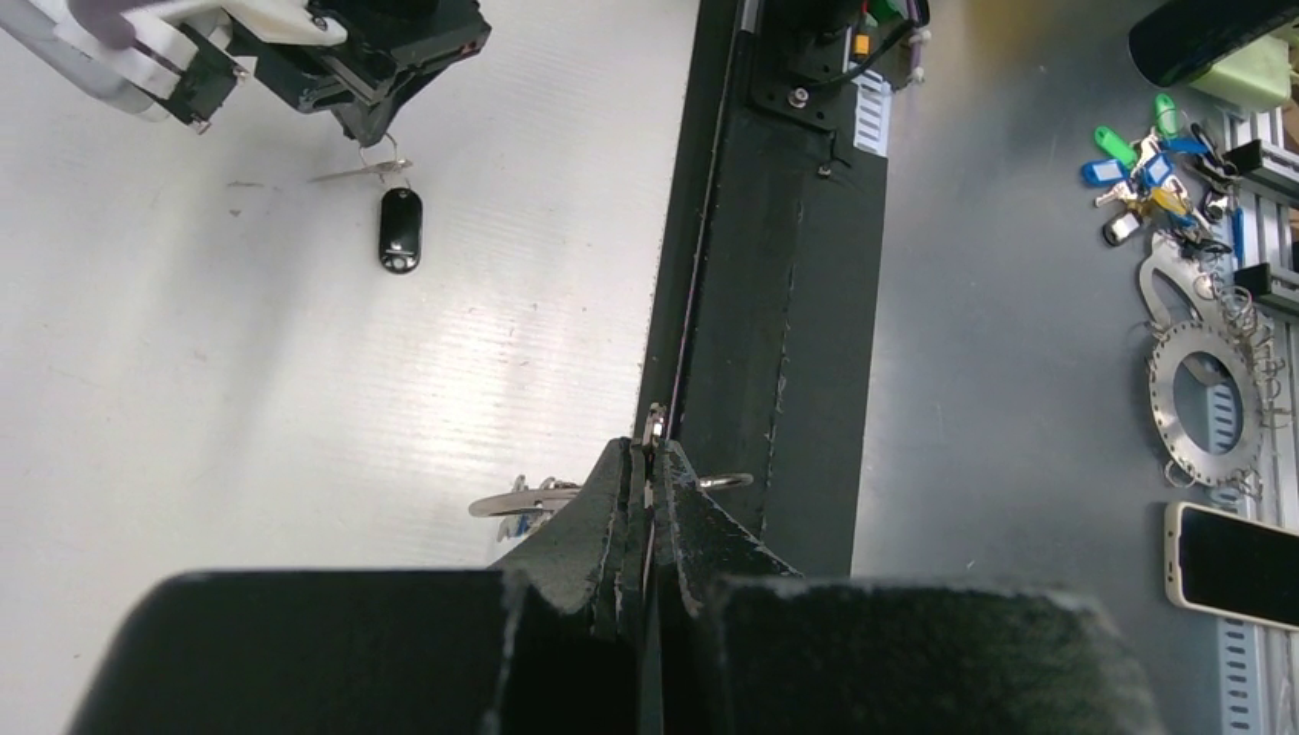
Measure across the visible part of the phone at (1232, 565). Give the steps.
True span ≈ 8.0 cm
Endpoints: (1220, 616), (1244, 519)
Span in pixels = √((1244 - 1220)² + (616 - 519)²) = 100 px
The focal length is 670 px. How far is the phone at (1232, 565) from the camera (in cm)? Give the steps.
Distance = focal length × true span / span in pixels = 670 × 8.0 / 100 = 53.6 cm
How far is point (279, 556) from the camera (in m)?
0.323
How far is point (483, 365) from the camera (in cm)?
37.0
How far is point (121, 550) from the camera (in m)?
0.304
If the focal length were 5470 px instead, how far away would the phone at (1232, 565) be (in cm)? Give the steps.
Distance = focal length × true span / span in pixels = 5470 × 8.0 / 100 = 437.6 cm
